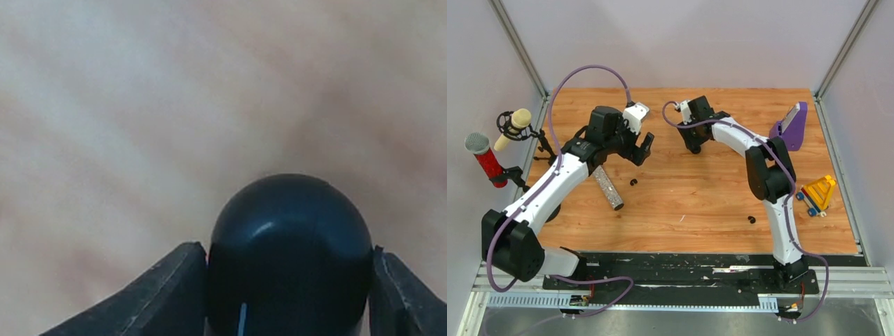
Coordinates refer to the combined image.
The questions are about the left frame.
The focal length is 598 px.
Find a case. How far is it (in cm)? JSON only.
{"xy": [288, 324], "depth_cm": 13.5}
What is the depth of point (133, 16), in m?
0.145
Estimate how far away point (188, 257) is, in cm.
13.3
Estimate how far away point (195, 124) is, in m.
0.152
